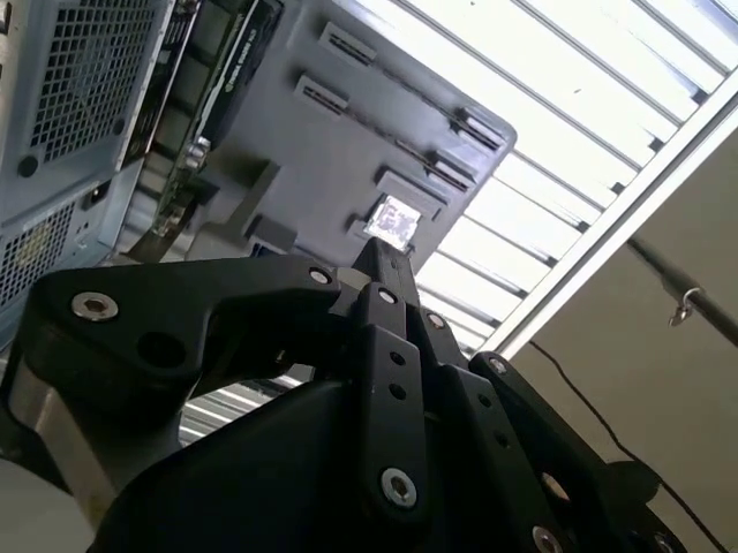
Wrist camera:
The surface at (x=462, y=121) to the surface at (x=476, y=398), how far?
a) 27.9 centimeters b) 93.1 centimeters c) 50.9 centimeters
a)

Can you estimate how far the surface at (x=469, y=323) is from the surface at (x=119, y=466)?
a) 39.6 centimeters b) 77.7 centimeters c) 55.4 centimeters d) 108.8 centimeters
a)

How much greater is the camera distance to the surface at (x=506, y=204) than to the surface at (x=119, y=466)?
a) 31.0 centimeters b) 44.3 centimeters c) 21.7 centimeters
a)

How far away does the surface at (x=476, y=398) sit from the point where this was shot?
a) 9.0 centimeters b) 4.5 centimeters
a)

